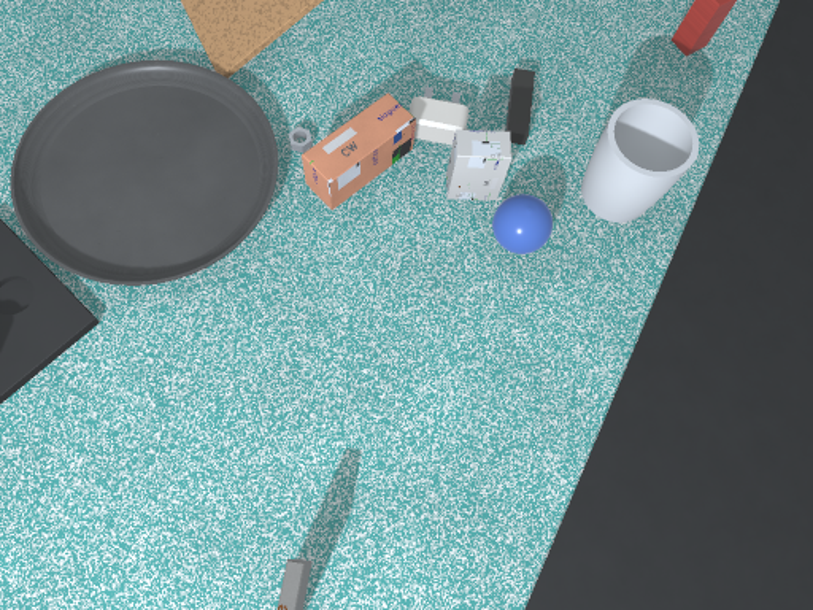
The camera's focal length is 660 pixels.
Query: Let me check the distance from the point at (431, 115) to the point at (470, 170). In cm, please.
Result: 6.6cm
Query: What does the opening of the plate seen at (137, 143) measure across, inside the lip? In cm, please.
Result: 18.5cm
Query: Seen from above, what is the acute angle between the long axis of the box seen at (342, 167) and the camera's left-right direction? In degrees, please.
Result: 43°
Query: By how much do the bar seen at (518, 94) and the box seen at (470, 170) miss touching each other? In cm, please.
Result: 3.3cm
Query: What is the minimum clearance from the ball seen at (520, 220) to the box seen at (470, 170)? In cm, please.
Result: 1.2cm
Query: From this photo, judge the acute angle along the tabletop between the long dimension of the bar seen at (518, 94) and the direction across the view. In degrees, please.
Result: 81°
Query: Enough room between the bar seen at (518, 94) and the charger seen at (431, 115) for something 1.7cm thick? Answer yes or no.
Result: Yes
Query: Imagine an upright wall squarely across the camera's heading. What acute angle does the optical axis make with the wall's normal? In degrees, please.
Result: 69°
